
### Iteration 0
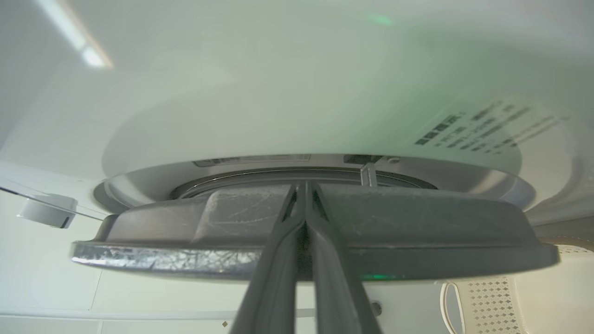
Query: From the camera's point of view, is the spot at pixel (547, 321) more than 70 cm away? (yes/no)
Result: no

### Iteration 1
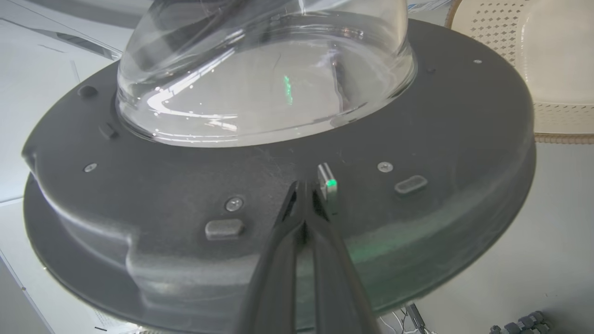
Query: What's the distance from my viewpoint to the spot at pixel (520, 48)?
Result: The estimated depth of the spot at pixel (520, 48) from the camera is 33.4 cm.
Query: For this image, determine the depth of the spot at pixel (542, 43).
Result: From where the picture was taken, the spot at pixel (542, 43) is about 32.4 cm away.
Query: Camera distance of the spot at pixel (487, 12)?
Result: The image puts the spot at pixel (487, 12) at a depth of 31.0 cm.

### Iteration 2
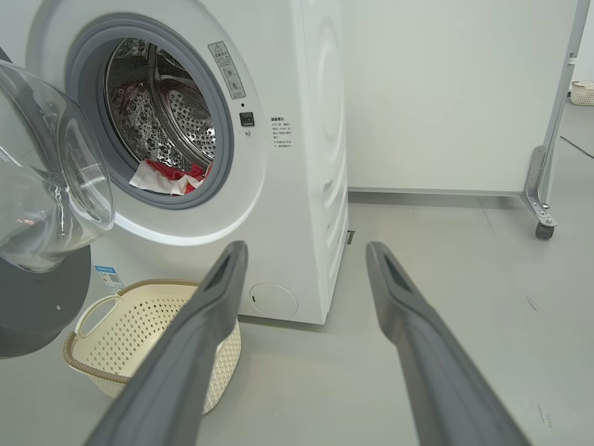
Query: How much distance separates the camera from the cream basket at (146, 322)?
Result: The camera sees the cream basket at (146, 322) at a depth of 67.0 cm.
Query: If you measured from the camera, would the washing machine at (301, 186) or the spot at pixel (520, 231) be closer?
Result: Between the washing machine at (301, 186) and the spot at pixel (520, 231), the lens is nearest to the washing machine at (301, 186).
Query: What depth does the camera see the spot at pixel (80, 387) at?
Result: The scene depth at the spot at pixel (80, 387) is 60.7 cm.
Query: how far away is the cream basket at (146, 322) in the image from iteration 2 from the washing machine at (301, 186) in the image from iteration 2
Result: A straight line from the washing machine at (301, 186) in the image from iteration 2 to the cream basket at (146, 322) in the image from iteration 2 would be 47.7 cm long.
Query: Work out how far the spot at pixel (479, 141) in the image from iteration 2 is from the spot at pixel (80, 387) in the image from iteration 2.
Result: In the real scene, the spot at pixel (479, 141) in the image from iteration 2 and the spot at pixel (80, 387) in the image from iteration 2 are separated by 124.5 cm, point to point.
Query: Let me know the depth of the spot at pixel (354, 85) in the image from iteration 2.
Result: The range from the camera to the spot at pixel (354, 85) in the image from iteration 2 is 97.2 cm.
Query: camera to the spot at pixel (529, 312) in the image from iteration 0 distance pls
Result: In camera coordinates, the spot at pixel (529, 312) in the image from iteration 0 has a depth of 38.4 cm.
